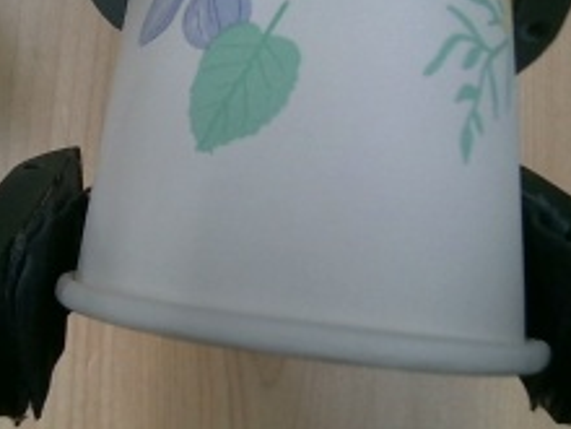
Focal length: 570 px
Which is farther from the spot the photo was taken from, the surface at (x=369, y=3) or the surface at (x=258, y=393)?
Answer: The surface at (x=258, y=393) is the farther one.
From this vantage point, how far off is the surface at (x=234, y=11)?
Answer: Estimated at 5.8 centimeters.
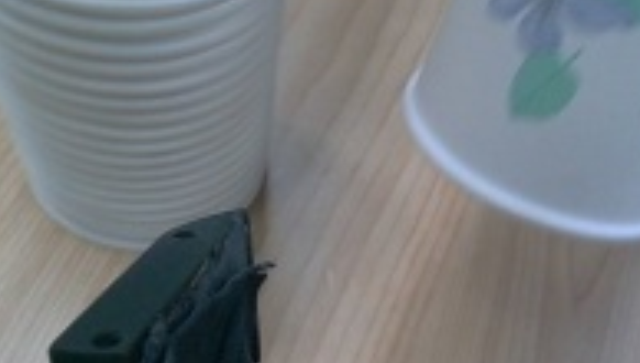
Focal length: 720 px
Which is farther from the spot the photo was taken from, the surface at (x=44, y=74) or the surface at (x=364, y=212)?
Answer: The surface at (x=364, y=212) is the farther one.
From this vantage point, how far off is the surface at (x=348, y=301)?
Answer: Estimated at 21.9 centimeters.
